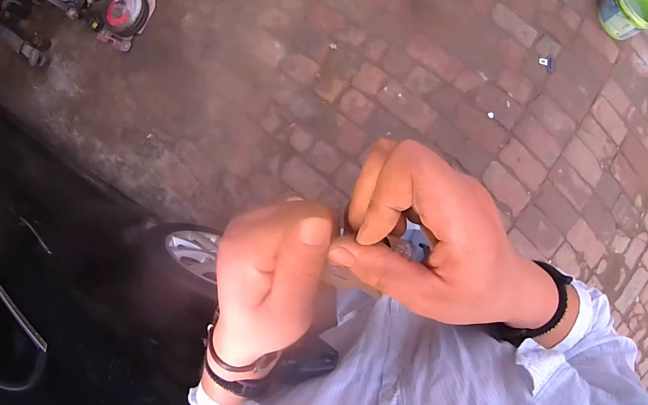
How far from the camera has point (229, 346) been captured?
0.22 meters

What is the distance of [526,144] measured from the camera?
4.451 feet

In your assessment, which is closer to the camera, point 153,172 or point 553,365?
point 553,365

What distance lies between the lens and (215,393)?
1.026 ft

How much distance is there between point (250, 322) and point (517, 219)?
1487 mm

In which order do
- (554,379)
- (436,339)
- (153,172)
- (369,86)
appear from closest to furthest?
(554,379) < (436,339) < (369,86) < (153,172)

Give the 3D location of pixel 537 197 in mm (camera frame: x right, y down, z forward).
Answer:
(910, 11, 1379)

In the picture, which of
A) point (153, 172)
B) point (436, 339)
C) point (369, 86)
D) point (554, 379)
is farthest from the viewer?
point (153, 172)

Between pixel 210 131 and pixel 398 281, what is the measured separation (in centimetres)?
149.1

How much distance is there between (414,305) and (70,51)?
2383mm

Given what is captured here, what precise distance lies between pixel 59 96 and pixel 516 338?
7.841 ft

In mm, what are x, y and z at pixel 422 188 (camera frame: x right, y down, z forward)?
(40, -5, 144)

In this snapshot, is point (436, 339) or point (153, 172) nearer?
point (436, 339)

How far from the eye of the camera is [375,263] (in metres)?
0.17

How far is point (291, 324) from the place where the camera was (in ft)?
0.63

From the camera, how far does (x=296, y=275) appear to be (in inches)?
6.78

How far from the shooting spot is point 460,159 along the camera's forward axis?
4.686 ft

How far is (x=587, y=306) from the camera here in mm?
259

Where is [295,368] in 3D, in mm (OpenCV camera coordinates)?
(-21, 141, 290)

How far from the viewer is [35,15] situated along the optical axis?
1.69 metres

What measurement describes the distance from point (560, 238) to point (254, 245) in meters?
1.63

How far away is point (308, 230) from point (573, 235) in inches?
65.42
